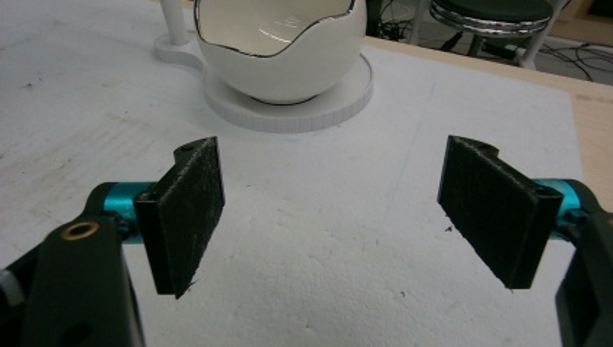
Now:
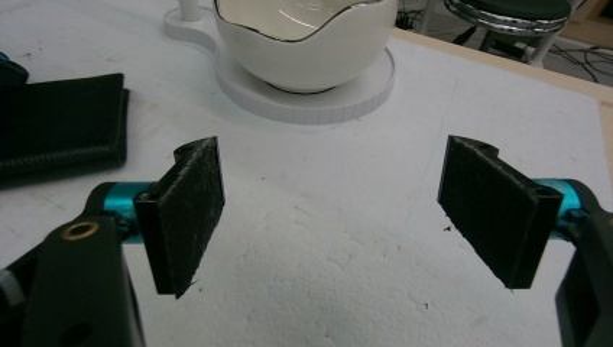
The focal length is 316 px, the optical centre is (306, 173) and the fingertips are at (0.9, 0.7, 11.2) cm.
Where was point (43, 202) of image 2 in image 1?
[44, 219]
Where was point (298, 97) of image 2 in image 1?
[280, 108]
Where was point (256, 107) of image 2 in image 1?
[241, 120]
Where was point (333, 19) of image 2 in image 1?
[303, 33]
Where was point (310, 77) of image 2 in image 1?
[289, 88]
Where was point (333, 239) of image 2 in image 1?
[314, 237]
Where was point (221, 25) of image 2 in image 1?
[203, 46]
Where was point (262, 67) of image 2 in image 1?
[244, 82]
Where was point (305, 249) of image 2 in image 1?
[288, 248]
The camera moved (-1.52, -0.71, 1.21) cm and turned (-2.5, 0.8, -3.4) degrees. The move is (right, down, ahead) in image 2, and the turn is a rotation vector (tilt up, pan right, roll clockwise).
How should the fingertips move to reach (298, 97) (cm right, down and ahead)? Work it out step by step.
Match in image 1: (280, 108)
Lens distortion: small
Corrected for the turn = (280, 108) rotated by (2.5, -0.8, 3.4) degrees = (280, 92)
Shift in x = 280 - 298 = -18 px
Pixels from centre = 280 - 306 = -26 px
Depth = (focal length × move right - pixels from centre × move ahead) / shift = (316 × (-1.52) - (-26) × 1.21) / (-18) = (-480.32 - (-31.46)) / (-18) = -448.86 / (-18) = 24.9 cm
Right of the camera = (x - centre x) × depth / focal length = (298 - 306) × 24.9 / 316 = -0.6 cm
Down from the camera = (y - centre y) × depth / focal length = (97 - 173) × 24.9 / 316 = -6.0 cm
Offset = (right, down, depth) - fingertips = (-0.6, -6.0, 24.9) - (0.9, 0.7, 11.2) = (-1.5, -6.7, 13.7) cm
Between the fingers? no
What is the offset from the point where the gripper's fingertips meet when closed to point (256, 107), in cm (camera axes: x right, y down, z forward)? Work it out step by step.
Match in image 1: (241, 120)
Lens distortion: small
Corrected for the turn = (241, 120) rotated by (2.5, -0.8, 3.4) degrees = (240, 102)
Shift in x = 240 - 256 = -16 px
Pixels from centre = 240 - 306 = -66 px
Depth = (focal length × move right - pixels from centre × move ahead) / shift = (316 × (-1.52) - (-66) × 1.21) / (-16) = (-480.32 - (-79.86)) / (-16) = -400.46 / (-16) = 25.0 cm
Right of the camera = (x - centre x) × depth / focal length = (256 - 306) × 25.0 / 316 = -4.0 cm
Down from the camera = (y - centre y) × depth / focal length = (107 - 173) × 25.0 / 316 = -5.2 cm
Offset = (right, down, depth) - fingertips = (-4.0, -5.2, 25.0) - (0.9, 0.7, 11.2) = (-4.9, -5.9, 13.8) cm
Between the fingers? no
